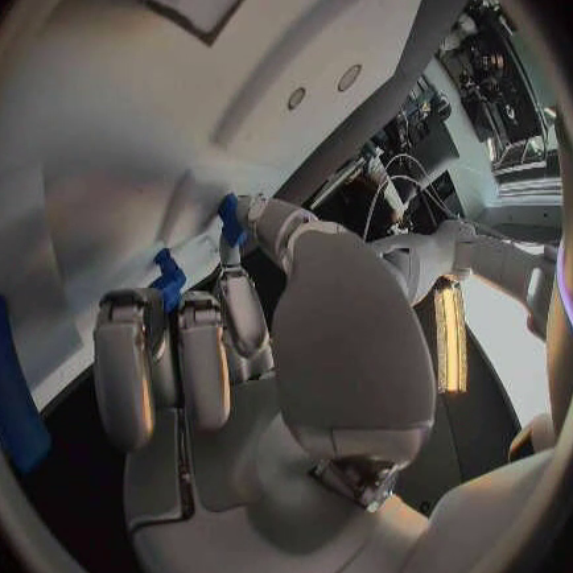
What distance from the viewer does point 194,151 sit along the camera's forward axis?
6.3 cm

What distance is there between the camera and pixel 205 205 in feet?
0.36

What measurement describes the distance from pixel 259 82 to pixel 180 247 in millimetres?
118

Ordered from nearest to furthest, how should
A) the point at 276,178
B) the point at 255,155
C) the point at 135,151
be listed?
the point at 135,151 < the point at 255,155 < the point at 276,178

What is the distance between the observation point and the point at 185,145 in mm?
57

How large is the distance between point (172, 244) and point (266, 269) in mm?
1153

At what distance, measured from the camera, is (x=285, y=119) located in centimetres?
9.0

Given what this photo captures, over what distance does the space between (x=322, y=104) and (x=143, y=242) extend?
0.14m

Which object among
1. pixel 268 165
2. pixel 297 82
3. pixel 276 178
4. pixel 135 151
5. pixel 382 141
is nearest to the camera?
pixel 135 151

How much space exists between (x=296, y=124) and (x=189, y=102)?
86mm

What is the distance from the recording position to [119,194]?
0.150ft

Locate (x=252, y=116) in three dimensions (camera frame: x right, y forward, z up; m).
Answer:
(-0.015, 0.070, 0.065)

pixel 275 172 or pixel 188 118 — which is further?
pixel 275 172

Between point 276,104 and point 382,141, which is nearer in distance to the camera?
point 276,104

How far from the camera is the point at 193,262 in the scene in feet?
0.63

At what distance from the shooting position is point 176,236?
0.11m

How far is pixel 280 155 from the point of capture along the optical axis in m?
0.13

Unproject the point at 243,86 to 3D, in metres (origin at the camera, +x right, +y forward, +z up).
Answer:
(-0.016, 0.051, 0.063)

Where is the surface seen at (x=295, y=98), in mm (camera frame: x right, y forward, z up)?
(6, 77, 82)

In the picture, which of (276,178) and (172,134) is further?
(276,178)

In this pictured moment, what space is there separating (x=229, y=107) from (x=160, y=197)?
4.6cm

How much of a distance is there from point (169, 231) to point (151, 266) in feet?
0.11

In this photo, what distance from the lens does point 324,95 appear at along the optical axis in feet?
0.30
